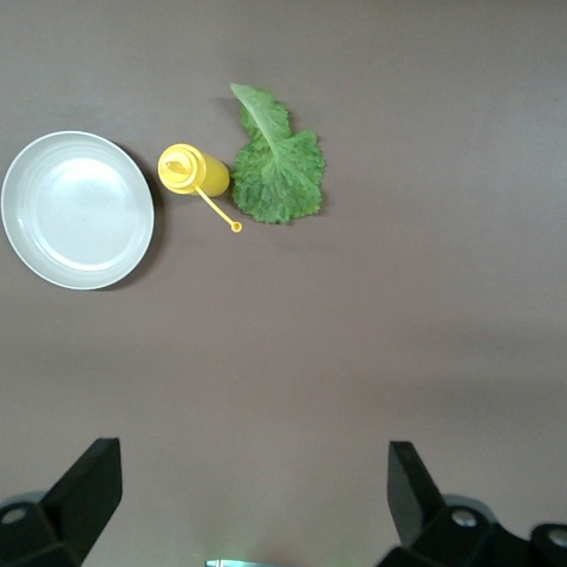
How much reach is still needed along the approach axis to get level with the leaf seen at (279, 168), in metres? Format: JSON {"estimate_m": 0.411}
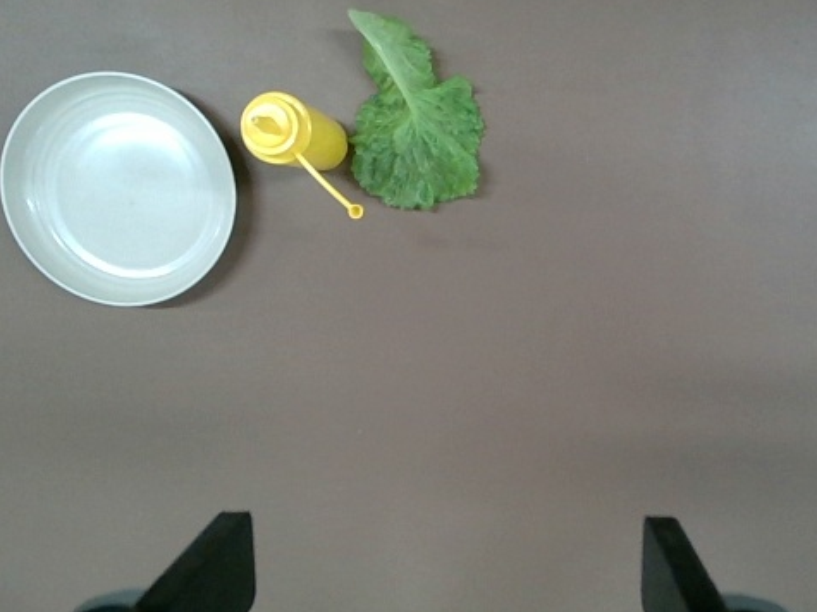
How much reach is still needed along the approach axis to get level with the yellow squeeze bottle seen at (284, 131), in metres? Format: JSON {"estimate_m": 0.292}
